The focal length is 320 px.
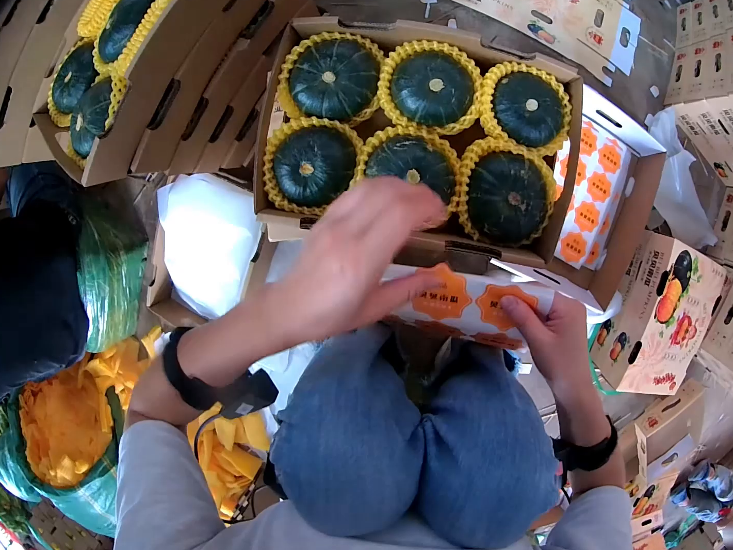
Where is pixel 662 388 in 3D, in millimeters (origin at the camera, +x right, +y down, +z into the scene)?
(614, 229, 410)

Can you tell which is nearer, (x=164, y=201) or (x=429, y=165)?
(x=429, y=165)

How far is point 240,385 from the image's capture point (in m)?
0.279

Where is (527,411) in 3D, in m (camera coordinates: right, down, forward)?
(0.129, 0.110, 0.216)

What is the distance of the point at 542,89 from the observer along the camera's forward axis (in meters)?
0.238

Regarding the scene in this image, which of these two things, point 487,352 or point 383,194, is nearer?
point 383,194

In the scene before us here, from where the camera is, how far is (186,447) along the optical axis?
0.229 metres

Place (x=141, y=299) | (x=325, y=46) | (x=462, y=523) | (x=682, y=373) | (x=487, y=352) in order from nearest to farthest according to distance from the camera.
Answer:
(x=462, y=523) < (x=325, y=46) < (x=487, y=352) < (x=682, y=373) < (x=141, y=299)

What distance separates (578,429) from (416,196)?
0.278 meters

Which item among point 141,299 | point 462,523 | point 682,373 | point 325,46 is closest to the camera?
point 462,523

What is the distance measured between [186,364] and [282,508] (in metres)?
0.147

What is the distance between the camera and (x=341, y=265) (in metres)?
0.195

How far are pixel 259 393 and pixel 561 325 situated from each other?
28.5 centimetres

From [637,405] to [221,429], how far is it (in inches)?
45.51

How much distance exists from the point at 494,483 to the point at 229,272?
604 millimetres

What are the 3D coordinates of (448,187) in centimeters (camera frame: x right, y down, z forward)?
(7.7, -8.6, 29.2)

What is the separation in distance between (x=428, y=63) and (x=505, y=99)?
0.083m

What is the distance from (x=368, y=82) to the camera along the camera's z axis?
274 mm

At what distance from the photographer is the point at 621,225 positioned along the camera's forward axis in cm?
49.6

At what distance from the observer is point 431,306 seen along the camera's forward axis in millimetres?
299

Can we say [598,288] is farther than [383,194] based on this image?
Yes

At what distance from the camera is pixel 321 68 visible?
0.260 metres

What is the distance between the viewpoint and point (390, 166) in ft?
0.931
